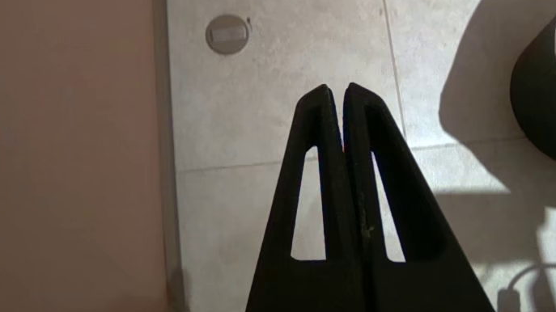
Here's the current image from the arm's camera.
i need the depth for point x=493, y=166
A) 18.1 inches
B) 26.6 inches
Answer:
B
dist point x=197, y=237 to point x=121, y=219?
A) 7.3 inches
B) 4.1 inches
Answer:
A
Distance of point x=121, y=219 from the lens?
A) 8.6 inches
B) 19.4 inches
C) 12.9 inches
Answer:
B
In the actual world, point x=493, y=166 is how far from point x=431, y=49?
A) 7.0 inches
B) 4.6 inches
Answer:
A
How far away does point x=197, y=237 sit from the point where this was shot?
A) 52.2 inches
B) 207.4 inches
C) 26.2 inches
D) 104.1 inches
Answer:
C
